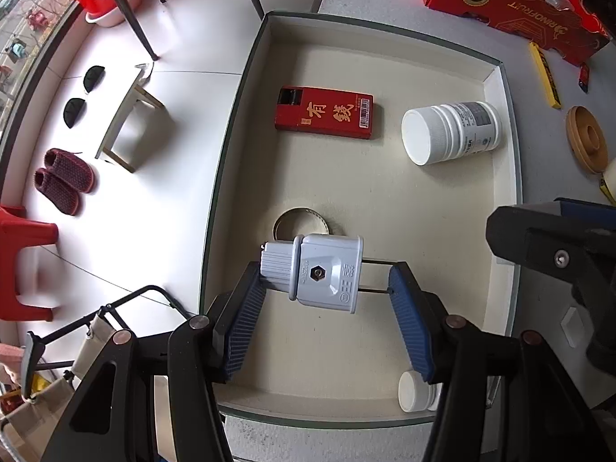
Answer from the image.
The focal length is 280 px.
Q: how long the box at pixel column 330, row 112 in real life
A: roughly 6.7 cm
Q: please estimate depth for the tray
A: roughly 16.5 cm
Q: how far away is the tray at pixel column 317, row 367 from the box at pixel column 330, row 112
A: roughly 17.8 cm
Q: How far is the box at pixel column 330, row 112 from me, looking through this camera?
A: roughly 18.6 cm
